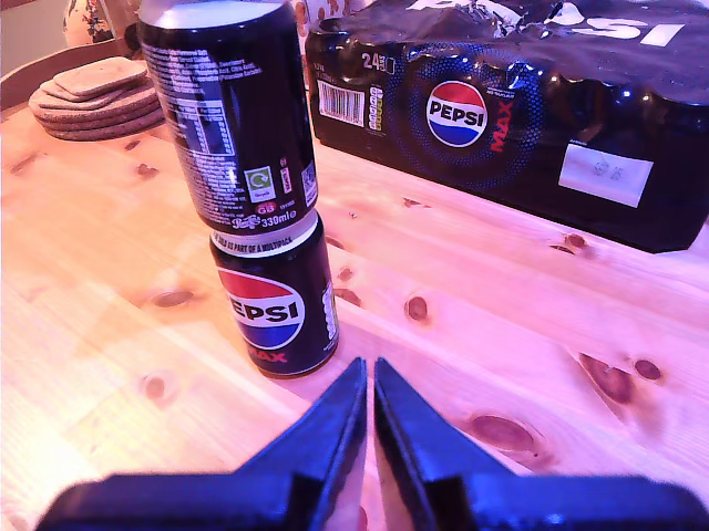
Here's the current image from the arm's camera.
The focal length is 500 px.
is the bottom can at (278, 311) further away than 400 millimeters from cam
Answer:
No.
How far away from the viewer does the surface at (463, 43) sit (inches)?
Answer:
The camera is 16.9 inches from the surface at (463, 43).
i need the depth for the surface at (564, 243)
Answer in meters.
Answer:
0.410 meters.
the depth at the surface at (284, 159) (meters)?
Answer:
I'd say 0.232 meters.
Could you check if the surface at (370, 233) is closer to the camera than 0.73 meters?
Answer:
Yes.
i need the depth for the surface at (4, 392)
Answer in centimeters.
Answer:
About 33.5 centimeters from the camera.
